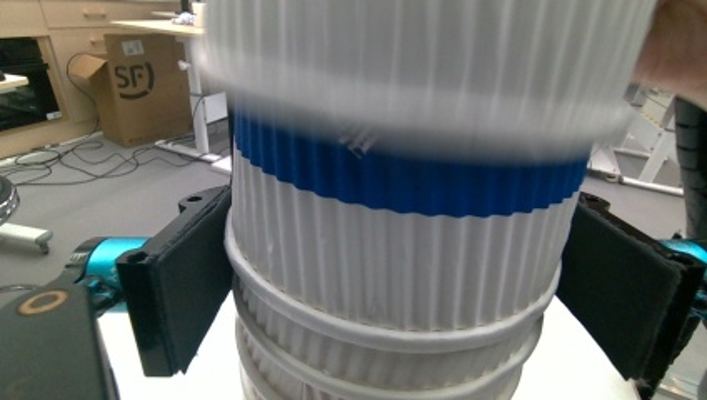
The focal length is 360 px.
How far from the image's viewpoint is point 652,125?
2384 mm

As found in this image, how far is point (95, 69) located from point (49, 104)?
411 millimetres

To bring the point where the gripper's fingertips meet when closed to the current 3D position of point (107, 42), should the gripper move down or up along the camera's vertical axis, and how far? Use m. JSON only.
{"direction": "up", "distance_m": 0.879}

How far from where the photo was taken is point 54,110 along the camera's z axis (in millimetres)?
2186

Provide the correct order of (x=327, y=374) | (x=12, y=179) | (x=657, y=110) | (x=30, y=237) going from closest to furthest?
1. (x=327, y=374)
2. (x=30, y=237)
3. (x=12, y=179)
4. (x=657, y=110)

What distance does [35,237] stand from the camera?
1.33 m

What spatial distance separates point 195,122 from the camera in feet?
6.82

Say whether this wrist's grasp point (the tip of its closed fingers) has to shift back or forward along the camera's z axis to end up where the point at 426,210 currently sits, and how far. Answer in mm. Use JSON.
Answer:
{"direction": "back", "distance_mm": 65}

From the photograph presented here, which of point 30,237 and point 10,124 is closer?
point 30,237

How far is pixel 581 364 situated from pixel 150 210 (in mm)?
1764

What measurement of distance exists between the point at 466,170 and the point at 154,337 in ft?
0.21

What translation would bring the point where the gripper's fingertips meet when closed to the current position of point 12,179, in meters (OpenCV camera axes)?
(-1.746, -0.113, 1.716)

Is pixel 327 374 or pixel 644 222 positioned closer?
pixel 327 374

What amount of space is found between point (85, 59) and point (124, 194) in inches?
37.97

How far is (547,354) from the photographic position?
400 millimetres

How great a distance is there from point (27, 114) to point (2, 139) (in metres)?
0.19

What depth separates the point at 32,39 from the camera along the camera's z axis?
199.7cm

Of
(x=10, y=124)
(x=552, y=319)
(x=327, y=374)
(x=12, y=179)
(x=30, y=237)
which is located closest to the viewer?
(x=327, y=374)

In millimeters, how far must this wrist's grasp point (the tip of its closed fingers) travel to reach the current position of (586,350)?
424

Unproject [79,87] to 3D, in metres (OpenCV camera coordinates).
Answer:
(-1.712, -0.701, 2.238)

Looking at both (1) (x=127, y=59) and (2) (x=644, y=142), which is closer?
(1) (x=127, y=59)

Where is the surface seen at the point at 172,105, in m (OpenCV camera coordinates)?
(-1.206, -0.627, 2.399)

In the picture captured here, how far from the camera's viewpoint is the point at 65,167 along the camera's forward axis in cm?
197.7

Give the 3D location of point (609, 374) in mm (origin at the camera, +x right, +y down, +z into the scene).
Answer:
(275, 188, 386)

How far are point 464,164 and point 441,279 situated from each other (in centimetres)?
1.7

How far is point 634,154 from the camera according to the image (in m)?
2.64

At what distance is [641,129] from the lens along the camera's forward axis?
252.9 cm
